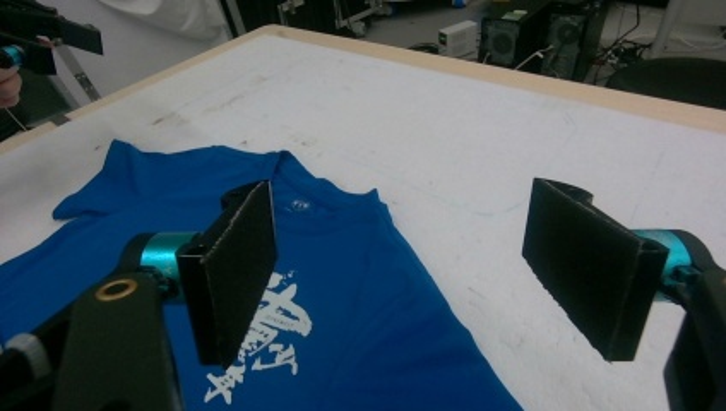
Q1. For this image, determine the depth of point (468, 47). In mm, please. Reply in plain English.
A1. Point (468, 47) lies at roughly 1914 mm from the camera.

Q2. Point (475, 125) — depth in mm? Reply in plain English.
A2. The z-distance from the camera to point (475, 125) is 384 mm.

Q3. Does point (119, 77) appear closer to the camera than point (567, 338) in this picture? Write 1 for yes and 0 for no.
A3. 0

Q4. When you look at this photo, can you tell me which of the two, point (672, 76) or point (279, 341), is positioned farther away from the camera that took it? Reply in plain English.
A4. Seen from the camera, of point (672, 76) and point (279, 341) the further one is point (672, 76).

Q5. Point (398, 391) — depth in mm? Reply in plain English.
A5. The image puts point (398, 391) at a depth of 205 mm.

